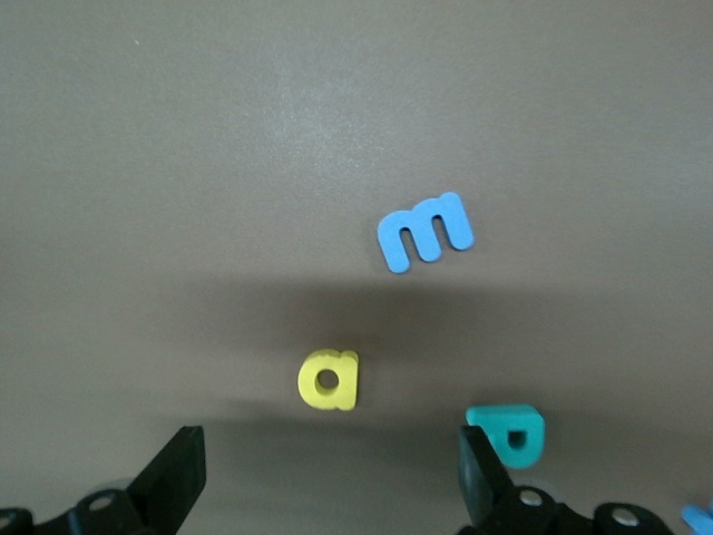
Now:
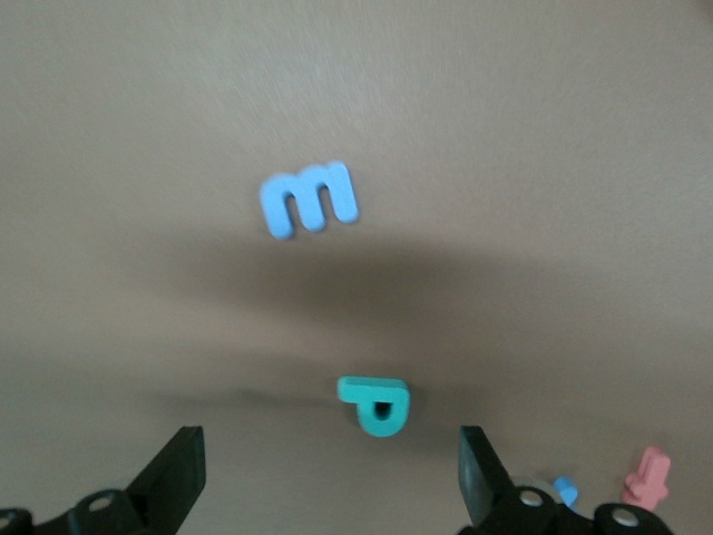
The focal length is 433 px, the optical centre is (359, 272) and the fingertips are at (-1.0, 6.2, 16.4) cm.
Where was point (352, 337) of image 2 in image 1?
[476, 366]
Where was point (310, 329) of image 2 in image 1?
[431, 362]
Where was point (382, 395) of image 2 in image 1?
[515, 423]
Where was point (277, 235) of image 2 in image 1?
[395, 270]
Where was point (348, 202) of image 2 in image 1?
[463, 230]
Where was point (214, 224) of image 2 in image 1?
[331, 266]
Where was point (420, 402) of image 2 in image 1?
[554, 429]
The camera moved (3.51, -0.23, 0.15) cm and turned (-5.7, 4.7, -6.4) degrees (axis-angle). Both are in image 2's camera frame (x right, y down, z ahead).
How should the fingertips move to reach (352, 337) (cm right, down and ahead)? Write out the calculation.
In image 1: (476, 366)
Lens distortion: small
With the camera's turn undone = (476, 366) rotated by (5.7, -4.7, 6.4) degrees = (429, 331)
Parallax in x = 429 - 352 = 77 px
Pixels from centre = 429 - 359 = 70 px
Depth = (focal length × move right - pixels from centre × move ahead) / parallax = (433 × 3.51 - 70 × 0.15) / 77 = (1519.83 - 10.5) / 77 = 1509.33 / 77 = 19.6 cm
Right of the camera = (x - centre x) × depth / focal length = (352 - 359) × 19.6 / 433 = -0.3 cm
Down from the camera = (y - centre y) × depth / focal length = (337 - 272) × 19.6 / 433 = 2.9 cm
From the fingertips = (right, down, depth) - fingertips = (-0.3, 2.9, 19.6) - (-1.0, 6.2, 16.4) = (0.7, -3.3, 3.2) cm
Is that point where the fingertips would close? no
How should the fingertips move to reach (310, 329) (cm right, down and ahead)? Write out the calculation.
In image 1: (431, 362)
Lens distortion: small
With the camera's turn undone = (431, 362) rotated by (5.7, -4.7, 6.4) degrees = (386, 323)
Parallax in x = 386 - 310 = 76 px
Pixels from centre = 386 - 359 = 27 px
Depth = (focal length × move right - pixels from centre × move ahead) / parallax = (433 × 3.51 - 27 × 0.15) / 76 = (1519.83 - 4.05) / 76 = 1515.78 / 76 = 19.9 cm
Right of the camera = (x - centre x) × depth / focal length = (310 - 359) × 19.9 / 433 = -2.3 cm
Down from the camera = (y - centre y) × depth / focal length = (329 - 272) × 19.9 / 433 = 2.6 cm
From the fingertips = (right, down, depth) - fingertips = (-2.3, 2.6, 19.9) - (-1.0, 6.2, 16.4) = (-1.3, -3.6, 3.5) cm
Is that point where the fingertips would close? no
